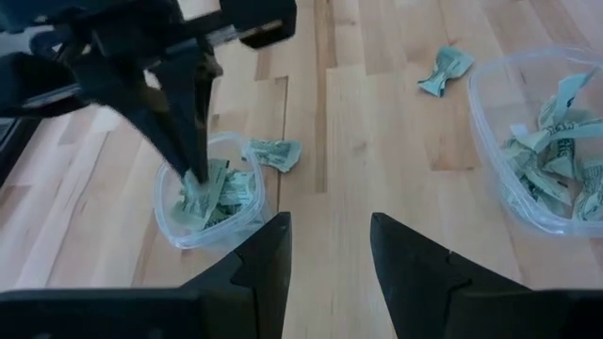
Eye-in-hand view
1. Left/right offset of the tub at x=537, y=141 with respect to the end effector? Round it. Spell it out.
six inches right
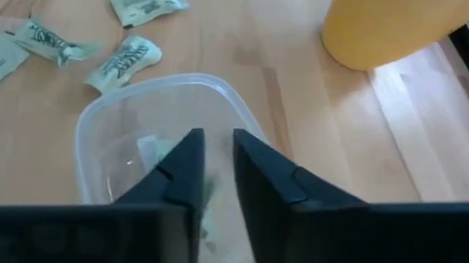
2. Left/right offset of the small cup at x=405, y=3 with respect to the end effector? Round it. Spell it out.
five inches right
